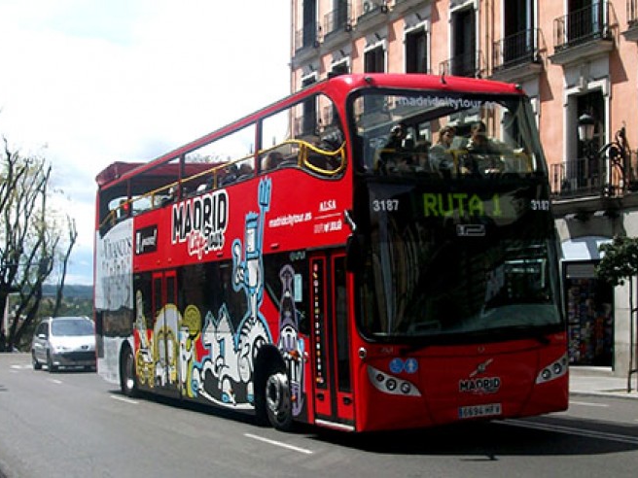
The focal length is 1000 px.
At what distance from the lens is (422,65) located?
114ft

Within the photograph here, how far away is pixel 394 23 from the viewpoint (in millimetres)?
35995

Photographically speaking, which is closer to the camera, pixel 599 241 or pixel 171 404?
pixel 171 404

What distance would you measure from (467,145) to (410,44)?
2490 cm

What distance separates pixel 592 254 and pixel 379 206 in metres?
18.4

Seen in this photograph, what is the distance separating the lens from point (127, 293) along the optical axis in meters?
19.5

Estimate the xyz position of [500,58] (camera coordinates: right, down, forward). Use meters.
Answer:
(5.61, -5.58, 30.70)

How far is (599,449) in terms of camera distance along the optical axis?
1067 cm

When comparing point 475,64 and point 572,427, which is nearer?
point 572,427

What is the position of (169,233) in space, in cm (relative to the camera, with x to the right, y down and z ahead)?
(-254, -9, 1699)

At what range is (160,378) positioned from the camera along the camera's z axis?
58.2 ft

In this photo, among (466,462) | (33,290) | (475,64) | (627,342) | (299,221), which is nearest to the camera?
(466,462)

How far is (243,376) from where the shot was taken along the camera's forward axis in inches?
550

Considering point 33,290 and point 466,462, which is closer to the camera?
point 466,462

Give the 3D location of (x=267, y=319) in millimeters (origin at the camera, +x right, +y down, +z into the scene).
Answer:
(-676, 1062, 13199)

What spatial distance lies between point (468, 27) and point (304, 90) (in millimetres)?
21244

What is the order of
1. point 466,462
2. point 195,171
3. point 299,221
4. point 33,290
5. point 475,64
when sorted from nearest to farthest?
point 466,462 → point 299,221 → point 195,171 → point 475,64 → point 33,290

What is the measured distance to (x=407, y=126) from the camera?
438 inches

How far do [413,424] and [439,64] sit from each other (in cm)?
2443

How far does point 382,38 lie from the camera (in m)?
36.6

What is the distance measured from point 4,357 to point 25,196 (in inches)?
677

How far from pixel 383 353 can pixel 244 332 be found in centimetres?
391

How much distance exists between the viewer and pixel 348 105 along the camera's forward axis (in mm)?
11176
